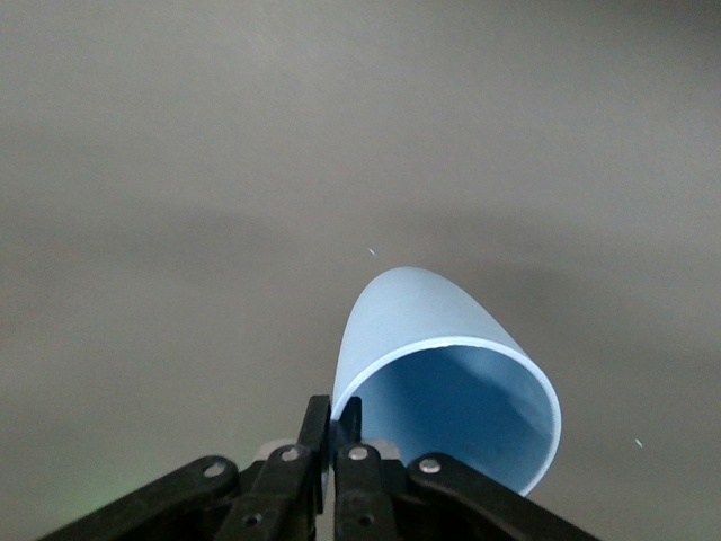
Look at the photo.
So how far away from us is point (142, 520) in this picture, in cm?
9.3

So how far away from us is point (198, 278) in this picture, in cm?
50.5

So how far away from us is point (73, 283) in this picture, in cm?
52.2

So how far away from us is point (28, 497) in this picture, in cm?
67.0

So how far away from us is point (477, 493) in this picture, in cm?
10.0

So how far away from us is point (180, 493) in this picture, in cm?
10.2

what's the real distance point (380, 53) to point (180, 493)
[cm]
40.0

